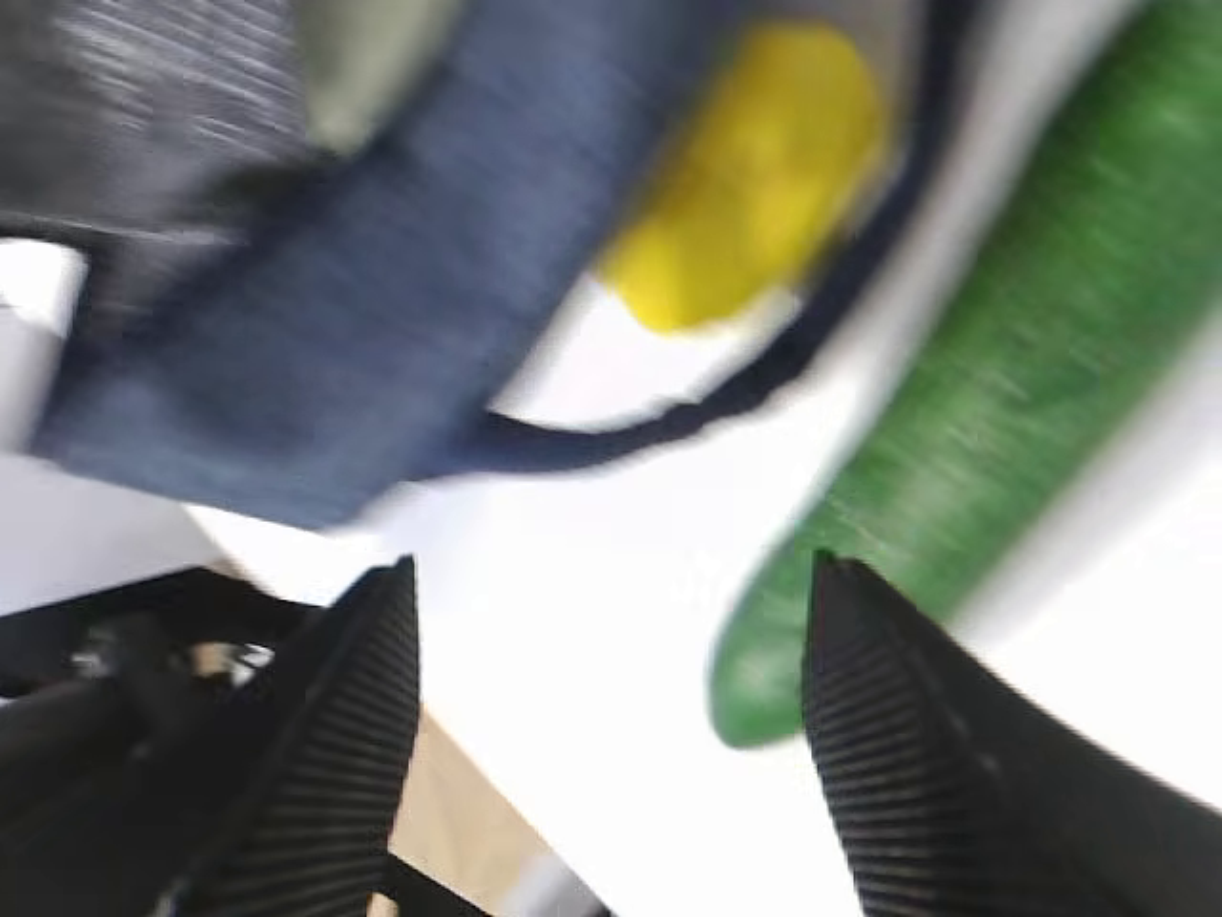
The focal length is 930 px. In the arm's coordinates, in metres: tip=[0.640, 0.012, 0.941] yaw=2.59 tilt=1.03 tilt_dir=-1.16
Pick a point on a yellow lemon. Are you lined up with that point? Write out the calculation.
Yellow lemon: pixel (753, 190)
Going straight down, the gripper lands at: (1105, 572)
Error right in the image ≈ -0.020 m
Error up in the image ≈ 0.072 m
Image right, in the arm's axes = (cos(yaw), sin(yaw)) = (cos(2.59), sin(2.59)) = (-0.852, 0.524)
Image up, in the arm's axes = (-sin(yaw), cos(yaw)) = (-0.524, -0.852)
Move = error right × image right + error up × image up = -0.020 × (-0.852, 0.524) + 0.072 × (-0.524, -0.852) = (-0.021, -0.072) m
Target = tip + move = (0.640, 0.012) + (-0.021, -0.072) = (0.619, -0.060) m
Length of the move = √((-0.021)² + (-0.072)²) = 0.075 m
Lined up (within 0.02 m)? 0.075 ≥ 0.02, so no
